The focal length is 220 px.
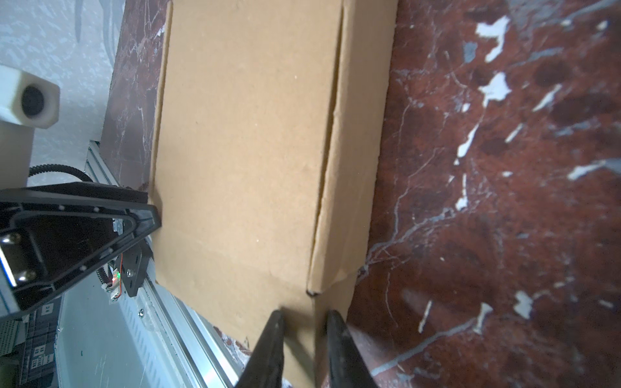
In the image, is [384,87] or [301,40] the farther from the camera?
[384,87]

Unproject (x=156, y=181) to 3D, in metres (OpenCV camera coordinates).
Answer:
(-0.105, -0.010, 0.157)

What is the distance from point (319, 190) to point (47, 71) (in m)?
0.65

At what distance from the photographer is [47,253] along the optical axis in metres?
0.13

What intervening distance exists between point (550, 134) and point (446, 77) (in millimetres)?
45

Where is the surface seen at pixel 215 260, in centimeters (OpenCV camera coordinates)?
(-4.7, 3.3, 11.8)

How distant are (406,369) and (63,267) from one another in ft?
0.66

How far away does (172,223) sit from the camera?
14.5 cm

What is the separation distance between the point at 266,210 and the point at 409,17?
0.388ft

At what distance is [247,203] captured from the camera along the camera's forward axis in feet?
0.34

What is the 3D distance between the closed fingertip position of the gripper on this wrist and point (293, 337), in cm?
0.7

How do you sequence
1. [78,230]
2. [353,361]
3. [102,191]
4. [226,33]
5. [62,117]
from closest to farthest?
[353,361], [226,33], [78,230], [102,191], [62,117]

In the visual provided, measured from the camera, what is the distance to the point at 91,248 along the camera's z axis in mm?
145

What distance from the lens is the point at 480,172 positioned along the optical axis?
0.09 m

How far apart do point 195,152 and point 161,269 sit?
0.09 metres

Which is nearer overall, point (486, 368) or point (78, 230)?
point (486, 368)

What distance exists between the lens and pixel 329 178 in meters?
0.08

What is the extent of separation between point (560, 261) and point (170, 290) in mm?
204

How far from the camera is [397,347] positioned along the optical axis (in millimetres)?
108

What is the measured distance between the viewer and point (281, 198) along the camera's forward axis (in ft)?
0.30

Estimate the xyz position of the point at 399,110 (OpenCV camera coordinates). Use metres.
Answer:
(0.051, -0.041, 0.114)

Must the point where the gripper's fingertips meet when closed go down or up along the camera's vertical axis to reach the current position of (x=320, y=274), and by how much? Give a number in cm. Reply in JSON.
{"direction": "up", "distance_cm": 2.3}

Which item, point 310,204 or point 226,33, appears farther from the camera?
point 226,33

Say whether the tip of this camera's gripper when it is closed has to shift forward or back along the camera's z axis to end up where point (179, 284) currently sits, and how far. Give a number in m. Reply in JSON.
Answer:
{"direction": "forward", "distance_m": 0.051}

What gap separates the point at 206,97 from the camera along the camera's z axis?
12.4 centimetres

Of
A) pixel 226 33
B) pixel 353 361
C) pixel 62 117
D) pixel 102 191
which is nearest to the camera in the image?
pixel 353 361

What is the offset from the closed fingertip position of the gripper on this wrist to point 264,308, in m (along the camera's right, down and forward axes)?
(-0.016, -0.003, 0.004)
